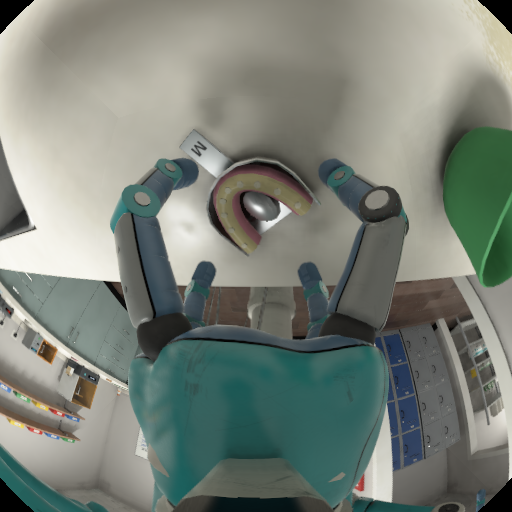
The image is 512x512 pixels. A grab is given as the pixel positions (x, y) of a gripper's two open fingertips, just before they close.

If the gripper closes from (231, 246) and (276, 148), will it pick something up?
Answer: Yes

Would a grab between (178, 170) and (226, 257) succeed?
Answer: No

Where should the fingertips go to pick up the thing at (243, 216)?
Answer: [[215, 232], [301, 159]]

